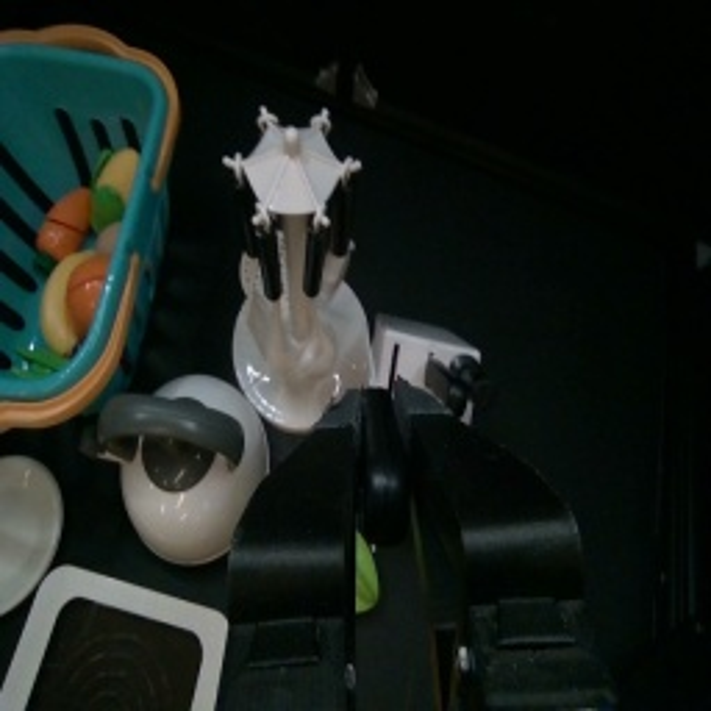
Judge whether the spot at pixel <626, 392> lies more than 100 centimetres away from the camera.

Nope.

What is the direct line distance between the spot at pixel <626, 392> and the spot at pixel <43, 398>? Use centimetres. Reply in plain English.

A string stretched from the spot at pixel <626, 392> to the spot at pixel <43, 398> would measure 54.6 centimetres.

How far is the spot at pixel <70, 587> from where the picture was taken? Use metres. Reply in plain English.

In this image, the depth of the spot at pixel <70, 587> is roughly 0.364 metres.

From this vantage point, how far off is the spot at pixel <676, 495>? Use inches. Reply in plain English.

The spot at pixel <676, 495> lies at roughly 16.7 inches from the camera.

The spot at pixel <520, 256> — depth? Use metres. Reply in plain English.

The spot at pixel <520, 256> sits 0.524 metres from the camera.

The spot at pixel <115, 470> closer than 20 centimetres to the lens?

Nope.

